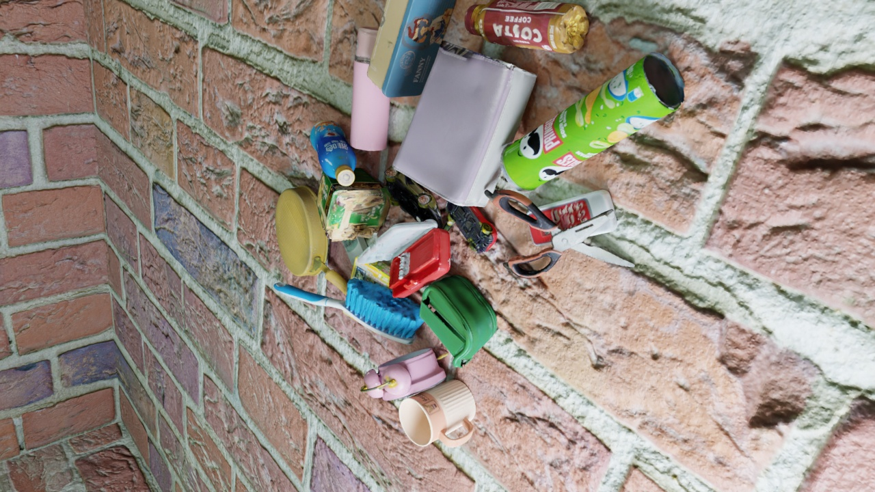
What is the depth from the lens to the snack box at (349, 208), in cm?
115.4
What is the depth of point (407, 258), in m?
0.991
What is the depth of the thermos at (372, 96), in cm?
107.4
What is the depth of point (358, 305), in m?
1.136
